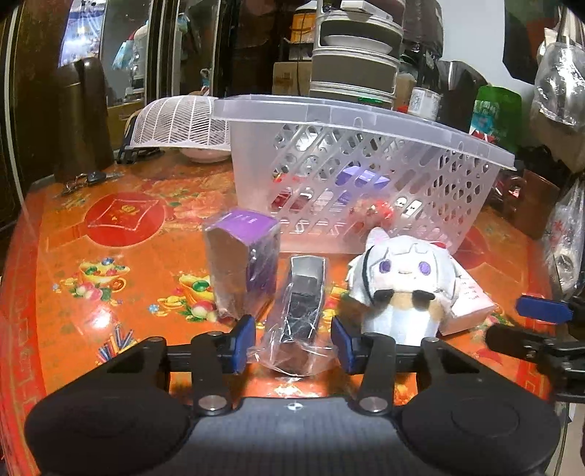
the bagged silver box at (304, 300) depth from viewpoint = 144 millimetres
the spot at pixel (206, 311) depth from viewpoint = 185 millimetres
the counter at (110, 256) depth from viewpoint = 224 millimetres
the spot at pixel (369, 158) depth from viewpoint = 185 millimetres
